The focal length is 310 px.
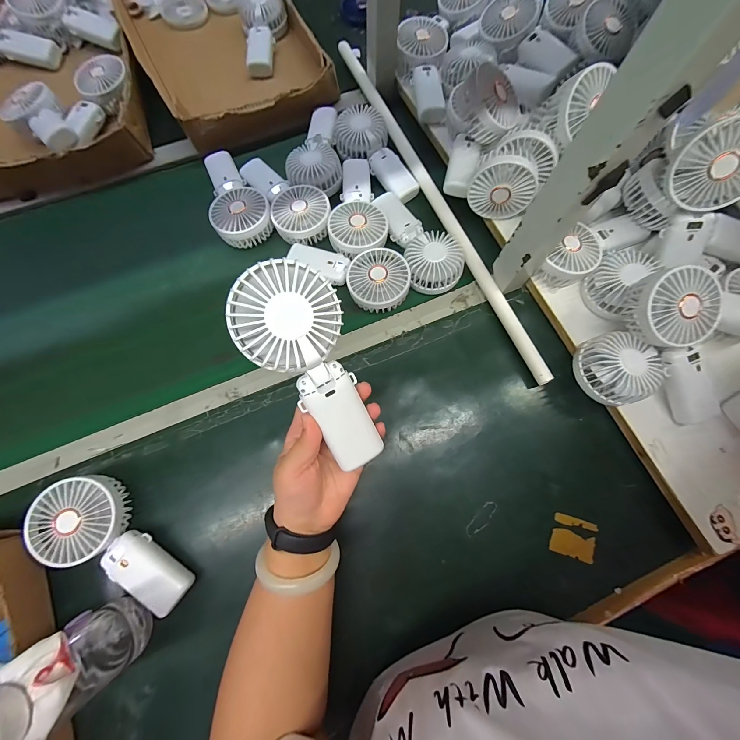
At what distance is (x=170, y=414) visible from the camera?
1.335 ft

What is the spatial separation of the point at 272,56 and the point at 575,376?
754mm

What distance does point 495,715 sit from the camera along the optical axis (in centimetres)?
19.1

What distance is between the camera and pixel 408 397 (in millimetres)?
417

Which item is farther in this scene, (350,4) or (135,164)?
(350,4)

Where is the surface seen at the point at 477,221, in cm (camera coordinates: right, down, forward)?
(16.5, -22.7, 47.7)

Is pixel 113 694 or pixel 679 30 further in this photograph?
pixel 113 694

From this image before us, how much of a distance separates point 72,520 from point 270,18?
2.819 feet

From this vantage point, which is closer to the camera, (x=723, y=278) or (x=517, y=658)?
(x=517, y=658)

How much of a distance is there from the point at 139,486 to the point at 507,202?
60.1 centimetres

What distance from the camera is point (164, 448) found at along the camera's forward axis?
39.0 cm

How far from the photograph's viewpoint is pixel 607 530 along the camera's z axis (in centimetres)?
37.9

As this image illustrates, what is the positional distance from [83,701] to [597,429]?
61.5 centimetres

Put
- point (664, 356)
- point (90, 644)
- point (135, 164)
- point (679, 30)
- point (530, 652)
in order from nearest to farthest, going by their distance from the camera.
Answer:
1. point (679, 30)
2. point (530, 652)
3. point (90, 644)
4. point (664, 356)
5. point (135, 164)

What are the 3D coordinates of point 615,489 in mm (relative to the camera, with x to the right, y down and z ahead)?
(312, 152, 395)

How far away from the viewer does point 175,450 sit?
390 millimetres

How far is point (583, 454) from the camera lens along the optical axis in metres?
0.406

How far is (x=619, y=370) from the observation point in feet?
1.180

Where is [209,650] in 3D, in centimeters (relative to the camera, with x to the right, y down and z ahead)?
(-17.9, 31.2, 34.7)

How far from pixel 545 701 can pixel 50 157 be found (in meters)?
0.828

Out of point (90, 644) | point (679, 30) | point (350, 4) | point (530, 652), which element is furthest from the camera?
point (350, 4)

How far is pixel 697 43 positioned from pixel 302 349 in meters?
0.298

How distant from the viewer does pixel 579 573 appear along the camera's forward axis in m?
0.365
